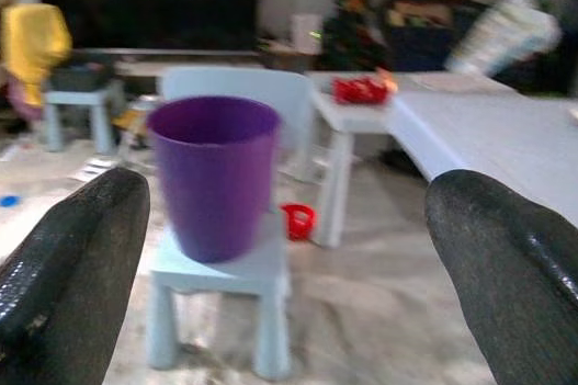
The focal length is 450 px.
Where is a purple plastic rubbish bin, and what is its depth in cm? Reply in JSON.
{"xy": [221, 174], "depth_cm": 84.0}
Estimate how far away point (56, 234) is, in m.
0.068
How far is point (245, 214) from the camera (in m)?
0.894
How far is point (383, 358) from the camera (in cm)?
108.6
